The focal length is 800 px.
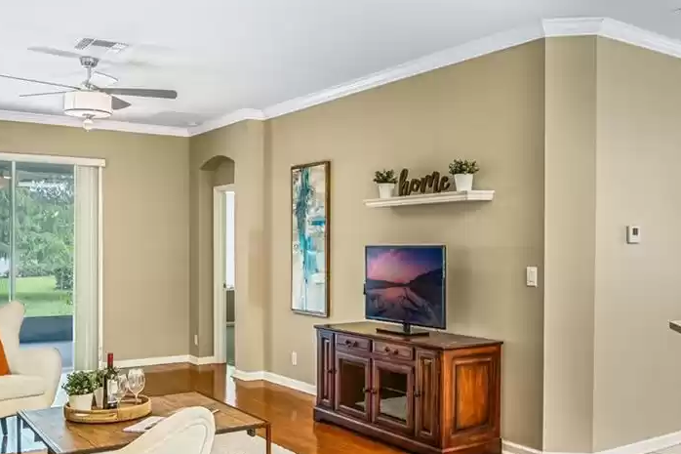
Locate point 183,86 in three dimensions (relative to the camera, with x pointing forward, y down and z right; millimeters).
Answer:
(6644, -1149, -1275)

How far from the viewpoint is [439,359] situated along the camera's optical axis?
4817mm

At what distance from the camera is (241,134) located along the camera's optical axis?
308 inches

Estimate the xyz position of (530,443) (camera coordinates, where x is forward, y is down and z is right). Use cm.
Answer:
(484, 134, 118)

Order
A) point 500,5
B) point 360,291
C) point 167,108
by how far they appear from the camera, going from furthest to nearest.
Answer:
1. point 167,108
2. point 360,291
3. point 500,5

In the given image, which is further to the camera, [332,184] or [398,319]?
[332,184]

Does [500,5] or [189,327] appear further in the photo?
[189,327]

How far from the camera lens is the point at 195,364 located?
873cm

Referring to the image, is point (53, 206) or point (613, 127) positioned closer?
point (613, 127)

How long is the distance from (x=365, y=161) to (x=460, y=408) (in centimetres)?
227

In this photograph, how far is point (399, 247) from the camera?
5.58 m

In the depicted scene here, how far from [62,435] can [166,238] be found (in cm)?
509

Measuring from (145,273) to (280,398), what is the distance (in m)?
2.58

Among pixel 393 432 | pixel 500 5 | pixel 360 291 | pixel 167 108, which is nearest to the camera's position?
pixel 500 5

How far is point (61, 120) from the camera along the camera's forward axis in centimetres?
811

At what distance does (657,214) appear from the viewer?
16.5 ft

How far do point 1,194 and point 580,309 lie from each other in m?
5.82

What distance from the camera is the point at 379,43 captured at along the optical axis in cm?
523

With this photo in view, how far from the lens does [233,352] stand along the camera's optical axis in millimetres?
8496

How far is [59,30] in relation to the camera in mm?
5032

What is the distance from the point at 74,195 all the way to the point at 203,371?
7.36 feet

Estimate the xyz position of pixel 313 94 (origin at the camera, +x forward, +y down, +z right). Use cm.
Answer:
(688, -113, -22)

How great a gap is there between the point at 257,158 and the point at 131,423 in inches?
160
